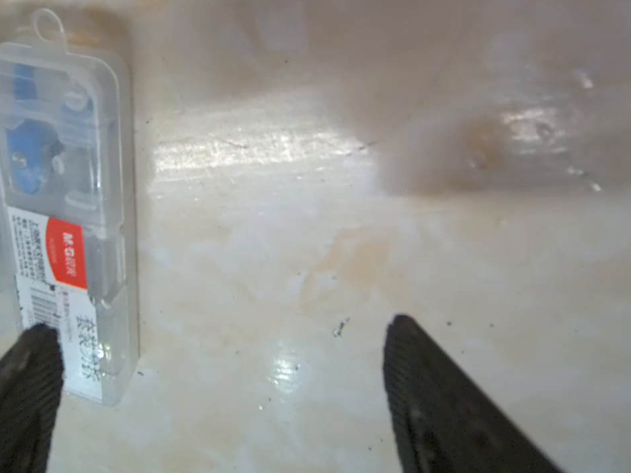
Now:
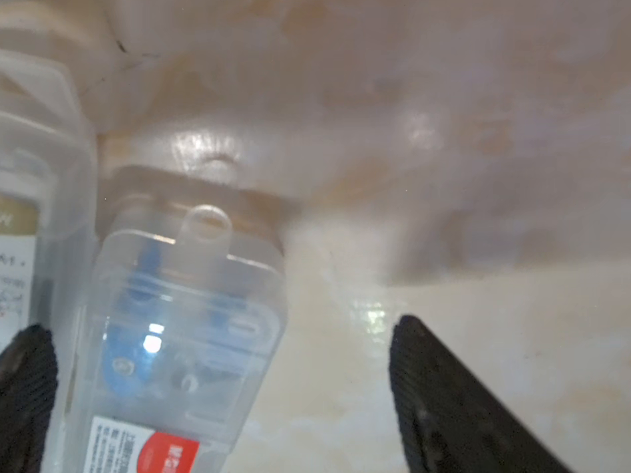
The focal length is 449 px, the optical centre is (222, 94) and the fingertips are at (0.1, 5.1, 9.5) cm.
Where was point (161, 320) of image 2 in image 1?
[21, 102]
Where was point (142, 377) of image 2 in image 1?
[29, 165]
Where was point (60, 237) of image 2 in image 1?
out of view
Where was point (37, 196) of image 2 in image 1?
out of view
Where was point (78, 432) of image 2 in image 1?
[4, 229]
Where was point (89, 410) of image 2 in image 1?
[4, 203]
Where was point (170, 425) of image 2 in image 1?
[58, 211]
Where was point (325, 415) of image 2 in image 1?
[216, 237]
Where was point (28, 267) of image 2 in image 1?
out of view
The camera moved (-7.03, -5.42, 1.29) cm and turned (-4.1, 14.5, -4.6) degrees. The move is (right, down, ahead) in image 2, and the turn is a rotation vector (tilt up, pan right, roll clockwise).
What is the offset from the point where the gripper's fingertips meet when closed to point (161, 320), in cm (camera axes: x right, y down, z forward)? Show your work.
Match in image 1: (21, 102)
Lens distortion: small
Corrected for the turn = (21, 102) rotated by (4.1, -14.5, 4.6) degrees = (-136, 44)
Disparity in x = -136 - 161 = -297 px
Pixels from centre = -136 - 222 = -358 px
Depth = (focal length * move right - pixels from centre * move ahead) / disparity = (449 * (-7.03) - (-358) * 1.29) / (-297) = (-3156.47 - (-461.82)) / (-297) = -2694.65 / (-297) = 9.1 cm
Right of the camera ~ -1.2 cm
Down from the camera ~ 4.3 cm
Offset = (right, down, depth) - fingertips = (-1.2, 4.3, 9.1) - (0.1, 5.1, 9.5) = (-1.3, -0.8, -0.4) cm
Between the fingers? yes
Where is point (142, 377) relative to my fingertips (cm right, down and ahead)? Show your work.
Match in image 1: (29, 165)
Lens distortion: small
Corrected for the turn = (29, 165) rotated by (4.1, -14.5, 4.6) degrees = (-128, 118)
Disparity in x = -128 - 142 = -270 px
Pixels from centre = -128 - 222 = -350 px
Depth = (focal length * move right - pixels from centre * move ahead) / disparity = (449 * (-7.03) - (-350) * 1.29) / (-270) = (-3156.47 - (-451.5)) / (-270) = -2704.97 / (-270) = 10.0 cm
Right of the camera ~ -1.8 cm
Down from the camera ~ 5.9 cm
Offset = (right, down, depth) - fingertips = (-1.8, 5.9, 10.0) - (0.1, 5.1, 9.5) = (-1.9, 0.8, 0.5) cm
Between the fingers? yes
